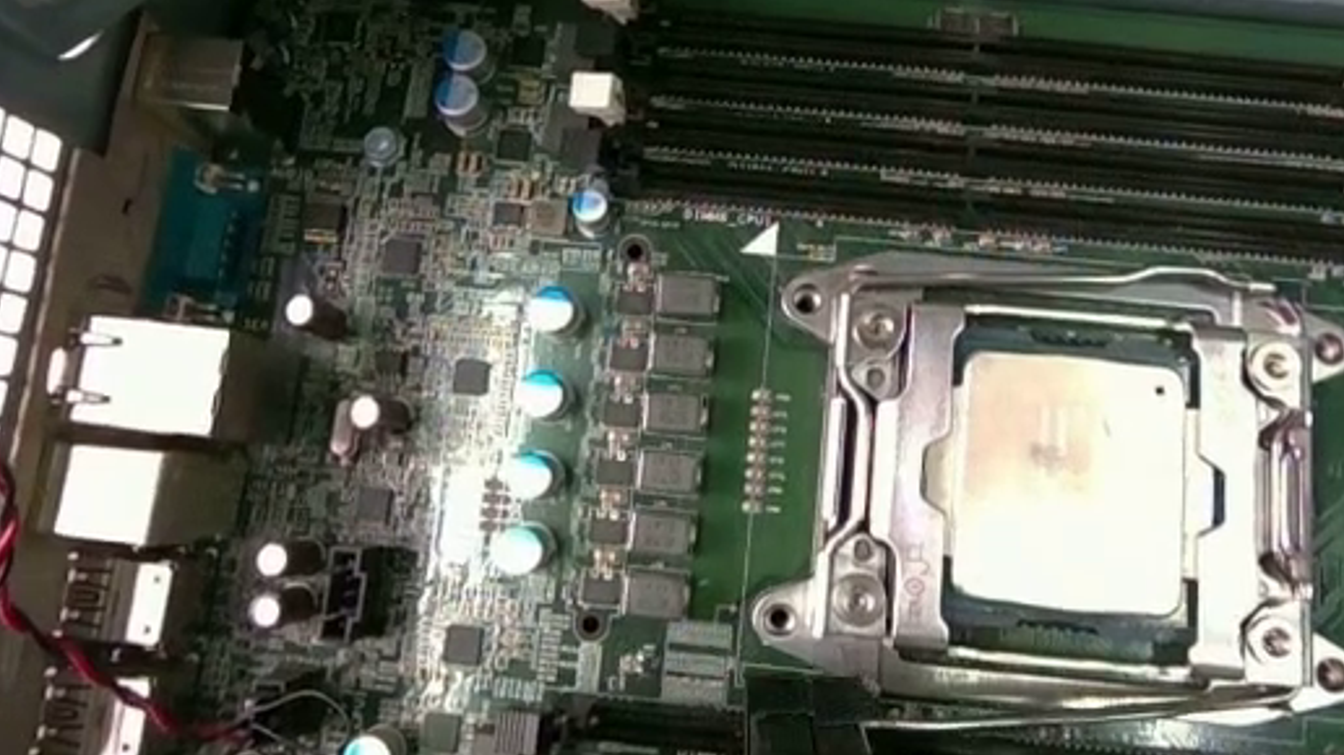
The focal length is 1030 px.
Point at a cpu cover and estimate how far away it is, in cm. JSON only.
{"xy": [944, 428], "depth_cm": 17.6}
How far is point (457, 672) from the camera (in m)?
0.18
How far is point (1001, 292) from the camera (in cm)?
18.6
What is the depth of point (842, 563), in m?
0.17
